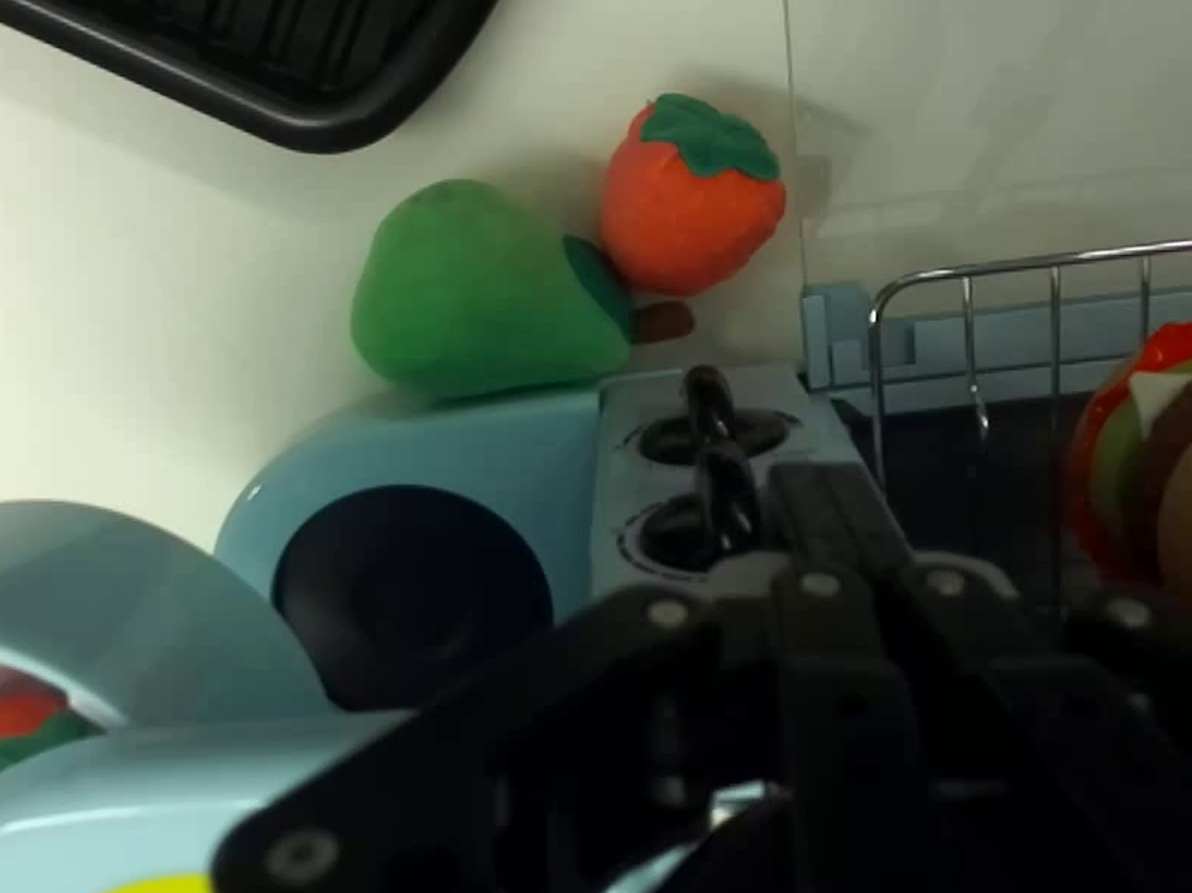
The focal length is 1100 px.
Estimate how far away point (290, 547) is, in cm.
33.9
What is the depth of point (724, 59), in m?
0.33
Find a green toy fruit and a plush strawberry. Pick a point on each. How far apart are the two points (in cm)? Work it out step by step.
Green toy fruit: pixel (488, 306), depth ~ 29.7 cm
Plush strawberry: pixel (694, 189), depth ~ 29.7 cm
Offset in the image plane ~ 6.4 cm
Depth offset = 29.7 - 29.7 = 0.0 cm
Total distance = sqrt(offset in the image plane**2 + depth offset**2) = sqrt(6.4**2 + 0.0**2) = 6.4 cm
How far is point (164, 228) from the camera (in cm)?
35.3
